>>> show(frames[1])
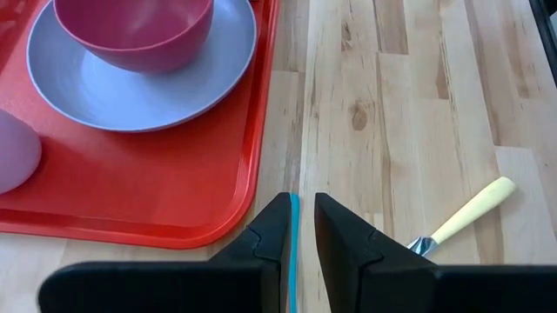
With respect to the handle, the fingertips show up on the left side of the frame.
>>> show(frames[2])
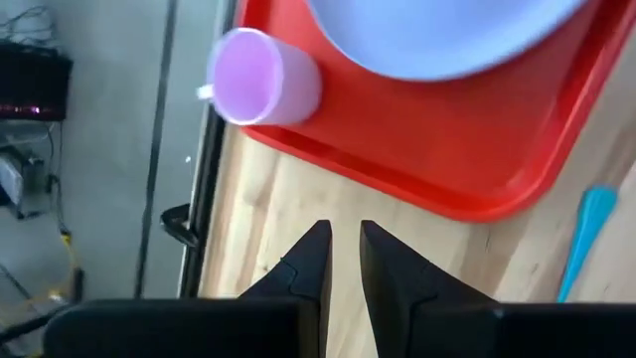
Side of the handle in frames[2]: left.
